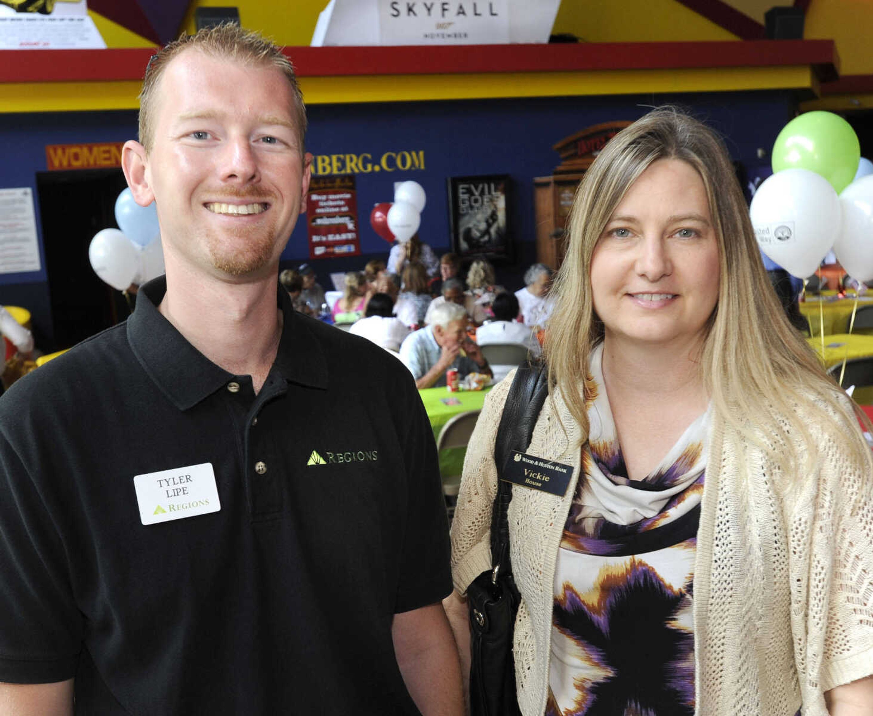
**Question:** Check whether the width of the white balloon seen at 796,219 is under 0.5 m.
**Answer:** yes

